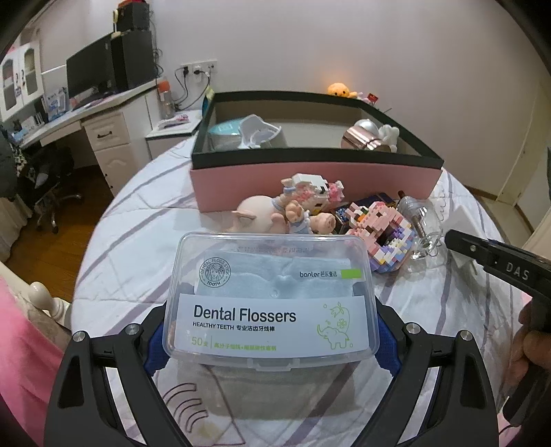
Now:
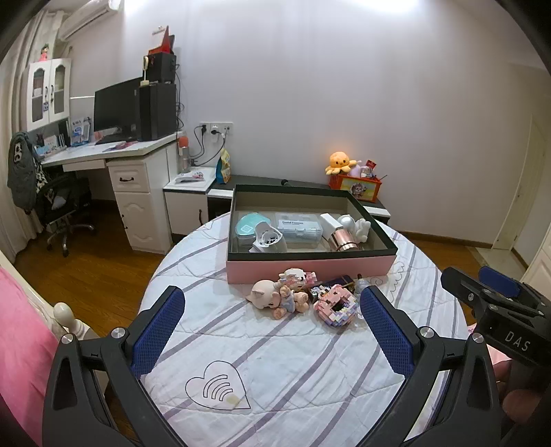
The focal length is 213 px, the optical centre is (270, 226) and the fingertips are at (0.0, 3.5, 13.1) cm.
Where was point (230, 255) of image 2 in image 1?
[198, 158]
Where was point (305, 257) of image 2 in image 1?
[319, 156]
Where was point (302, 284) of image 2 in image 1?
[322, 200]
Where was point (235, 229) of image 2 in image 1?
[209, 129]
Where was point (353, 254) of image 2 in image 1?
[387, 158]
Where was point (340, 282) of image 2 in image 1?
[378, 200]
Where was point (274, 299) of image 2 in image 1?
[275, 227]
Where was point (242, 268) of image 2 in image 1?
[218, 179]
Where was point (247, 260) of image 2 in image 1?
[226, 165]
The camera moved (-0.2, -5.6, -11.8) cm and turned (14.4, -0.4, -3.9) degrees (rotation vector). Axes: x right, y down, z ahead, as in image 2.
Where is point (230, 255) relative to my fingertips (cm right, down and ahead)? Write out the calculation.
In image 1: (198, 158)
Lens distortion: too large to triangulate
Estimated depth ≈ 27.9 cm
Right of the camera = (x − centre x) × depth ÷ focal length = (230 − 270) × 27.9 ÷ 213 = -5.2 cm
Down from the camera = (y − centre y) × depth ÷ focal length = (255 − 226) × 27.9 ÷ 213 = 3.8 cm
Offset = (right, down, depth) − fingertips = (-5.2, 3.8, 27.9) − (0.0, 3.5, 13.1) = (-5.2, 0.3, 14.8) cm
Would closing now pinch that exact spot? no
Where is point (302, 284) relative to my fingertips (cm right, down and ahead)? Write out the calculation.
In image 1: (322, 200)
Lens distortion: too large to triangulate
Estimated depth ≈ 27.4 cm
Right of the camera ≈ 4.2 cm
Down from the camera ≈ 7.8 cm
Offset = (right, down, depth) − fingertips = (4.2, 7.8, 27.4) − (0.0, 3.5, 13.1) = (4.2, 4.3, 14.3) cm
Would closing now pinch that exact spot? no
